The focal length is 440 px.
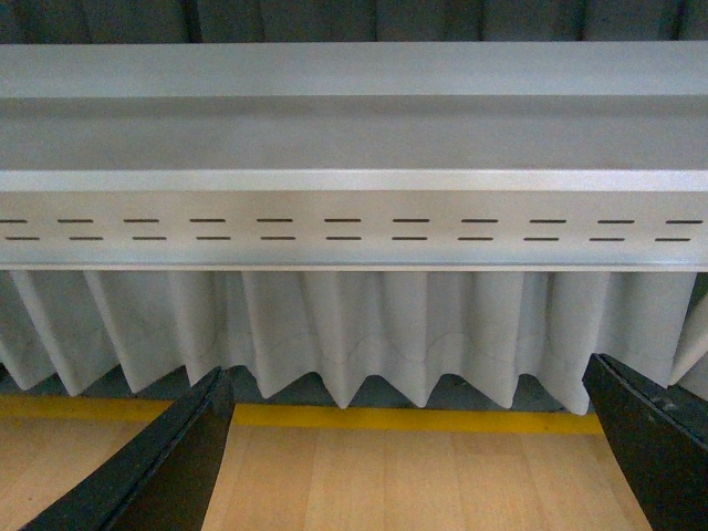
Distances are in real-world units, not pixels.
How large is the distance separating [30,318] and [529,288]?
34.93 inches

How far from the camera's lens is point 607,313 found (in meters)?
0.723

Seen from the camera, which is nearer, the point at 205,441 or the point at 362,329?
the point at 205,441

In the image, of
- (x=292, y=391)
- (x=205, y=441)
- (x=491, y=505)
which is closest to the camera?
(x=205, y=441)

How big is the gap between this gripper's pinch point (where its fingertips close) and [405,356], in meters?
0.693

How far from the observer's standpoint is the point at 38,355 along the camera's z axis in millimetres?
822

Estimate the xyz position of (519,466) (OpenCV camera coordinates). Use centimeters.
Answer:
(27.2, 32.2, 72.0)

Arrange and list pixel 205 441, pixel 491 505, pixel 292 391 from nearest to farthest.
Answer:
pixel 205 441
pixel 491 505
pixel 292 391

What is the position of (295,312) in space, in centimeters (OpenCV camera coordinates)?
(-10.4, 7.4, 78.6)

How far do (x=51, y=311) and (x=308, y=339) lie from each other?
0.454 metres

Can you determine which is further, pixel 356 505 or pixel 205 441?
pixel 356 505

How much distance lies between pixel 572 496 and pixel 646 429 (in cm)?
74.2

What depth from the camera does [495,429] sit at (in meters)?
0.766

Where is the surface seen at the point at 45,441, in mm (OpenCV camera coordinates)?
(-527, 293, 745)

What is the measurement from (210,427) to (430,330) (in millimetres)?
713

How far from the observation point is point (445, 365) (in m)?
0.800

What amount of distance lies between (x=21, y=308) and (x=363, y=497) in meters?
0.692

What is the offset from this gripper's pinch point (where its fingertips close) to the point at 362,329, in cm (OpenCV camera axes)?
(0.6, 7.9, 66.7)

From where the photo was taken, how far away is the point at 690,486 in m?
0.072

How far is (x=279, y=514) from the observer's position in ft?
2.188

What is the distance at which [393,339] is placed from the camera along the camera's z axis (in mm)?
764

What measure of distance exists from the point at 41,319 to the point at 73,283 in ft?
0.256

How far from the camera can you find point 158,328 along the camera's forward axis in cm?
81.0

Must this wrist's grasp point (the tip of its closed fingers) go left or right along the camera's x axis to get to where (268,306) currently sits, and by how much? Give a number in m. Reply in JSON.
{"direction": "left", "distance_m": 0.154}

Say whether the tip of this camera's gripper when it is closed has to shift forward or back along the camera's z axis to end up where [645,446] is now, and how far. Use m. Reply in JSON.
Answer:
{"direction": "back", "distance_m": 0.020}

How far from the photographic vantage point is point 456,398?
810mm

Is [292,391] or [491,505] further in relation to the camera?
[292,391]
